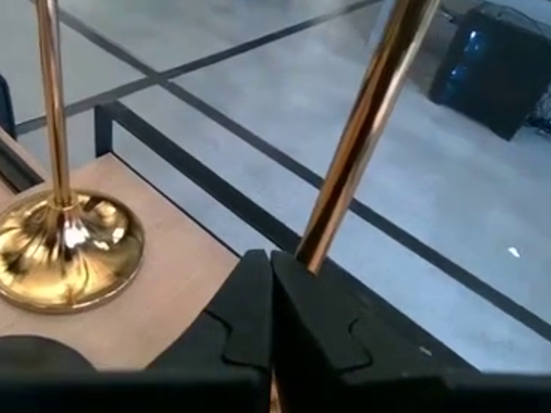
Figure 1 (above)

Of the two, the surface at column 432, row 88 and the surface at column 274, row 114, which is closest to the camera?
surface at column 274, row 114

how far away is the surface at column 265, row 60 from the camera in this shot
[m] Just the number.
2.52

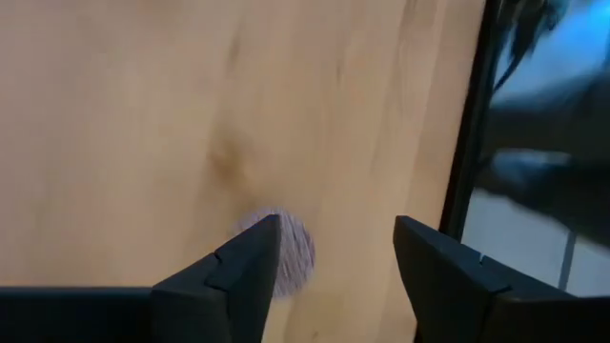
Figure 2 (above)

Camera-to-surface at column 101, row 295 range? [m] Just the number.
0.04

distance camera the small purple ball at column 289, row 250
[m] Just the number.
0.22

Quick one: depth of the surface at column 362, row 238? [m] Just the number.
0.28

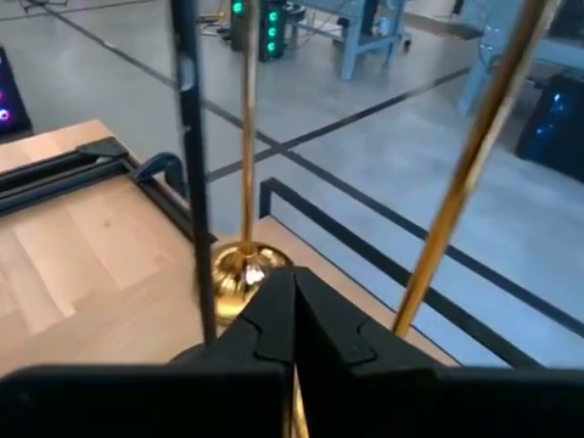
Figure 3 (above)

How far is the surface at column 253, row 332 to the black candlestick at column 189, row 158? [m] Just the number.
0.04

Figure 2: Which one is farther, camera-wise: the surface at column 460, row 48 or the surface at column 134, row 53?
surface at column 460, row 48

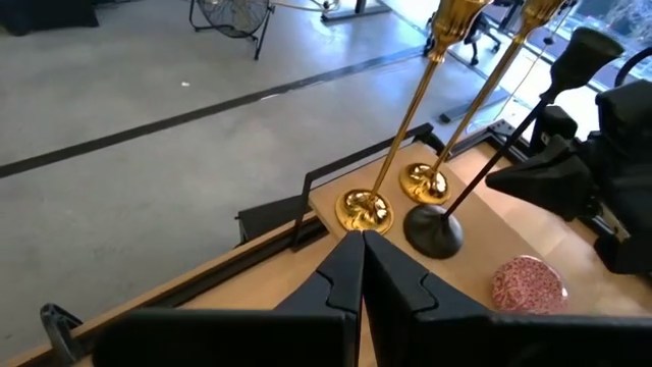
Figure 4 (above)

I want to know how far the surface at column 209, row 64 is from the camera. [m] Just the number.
2.08

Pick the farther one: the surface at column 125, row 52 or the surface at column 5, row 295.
surface at column 125, row 52

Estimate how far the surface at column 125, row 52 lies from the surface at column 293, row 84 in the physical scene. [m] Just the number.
1.04

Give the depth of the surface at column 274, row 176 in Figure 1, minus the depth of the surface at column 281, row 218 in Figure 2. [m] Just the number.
1.60

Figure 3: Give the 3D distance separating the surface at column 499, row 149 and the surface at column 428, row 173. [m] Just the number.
0.60

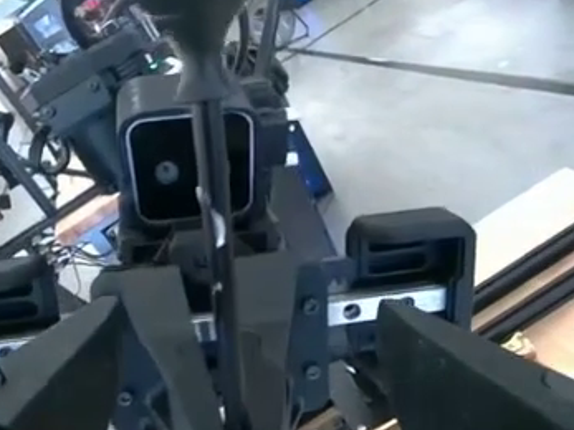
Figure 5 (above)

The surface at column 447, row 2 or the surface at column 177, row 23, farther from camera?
surface at column 447, row 2

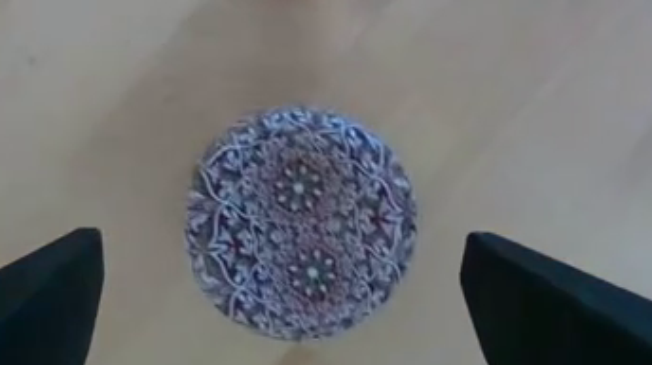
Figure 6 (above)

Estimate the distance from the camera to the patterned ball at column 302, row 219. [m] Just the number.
0.16

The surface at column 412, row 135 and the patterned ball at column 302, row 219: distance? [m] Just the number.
0.06

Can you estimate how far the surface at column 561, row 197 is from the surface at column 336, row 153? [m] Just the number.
0.09

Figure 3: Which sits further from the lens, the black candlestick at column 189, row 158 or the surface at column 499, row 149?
surface at column 499, row 149

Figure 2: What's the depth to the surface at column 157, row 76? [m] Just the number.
0.22

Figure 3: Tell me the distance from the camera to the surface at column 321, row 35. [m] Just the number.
3.78

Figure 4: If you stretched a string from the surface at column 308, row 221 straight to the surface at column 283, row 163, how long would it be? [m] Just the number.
1.22

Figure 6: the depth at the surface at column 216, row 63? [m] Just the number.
0.19

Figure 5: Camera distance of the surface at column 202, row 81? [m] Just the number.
0.09

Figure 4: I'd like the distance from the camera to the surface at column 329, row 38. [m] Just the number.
2.55

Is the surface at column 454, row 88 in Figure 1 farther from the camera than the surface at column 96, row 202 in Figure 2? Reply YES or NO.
YES

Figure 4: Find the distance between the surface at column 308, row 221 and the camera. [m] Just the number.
0.49

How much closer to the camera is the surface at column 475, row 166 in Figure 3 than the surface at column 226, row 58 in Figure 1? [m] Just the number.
2.34

